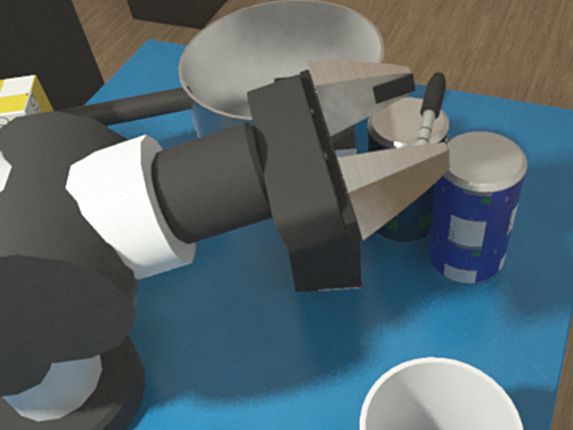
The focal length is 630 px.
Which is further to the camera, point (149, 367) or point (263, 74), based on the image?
point (263, 74)

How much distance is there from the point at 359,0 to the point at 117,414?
2054 mm

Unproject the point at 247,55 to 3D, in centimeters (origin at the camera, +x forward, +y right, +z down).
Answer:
(71.2, -4.4, -18.0)

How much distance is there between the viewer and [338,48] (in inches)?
27.34

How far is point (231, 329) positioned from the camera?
0.542 m

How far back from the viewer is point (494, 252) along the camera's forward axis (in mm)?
515

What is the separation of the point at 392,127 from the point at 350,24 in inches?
7.78

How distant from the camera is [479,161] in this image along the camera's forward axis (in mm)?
474

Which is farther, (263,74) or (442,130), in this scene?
(263,74)

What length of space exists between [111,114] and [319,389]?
0.992 ft

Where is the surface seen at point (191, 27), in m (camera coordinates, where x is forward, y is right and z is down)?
(2.263, -0.339, -0.670)

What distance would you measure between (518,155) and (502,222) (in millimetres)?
54

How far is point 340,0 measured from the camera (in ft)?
7.480

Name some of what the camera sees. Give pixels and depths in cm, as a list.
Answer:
- can (475, 207): 47.2 cm
- plug (431, 106): 32.5 cm

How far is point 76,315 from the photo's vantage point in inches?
12.52

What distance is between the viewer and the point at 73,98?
37.46 inches

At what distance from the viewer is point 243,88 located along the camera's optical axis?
736mm
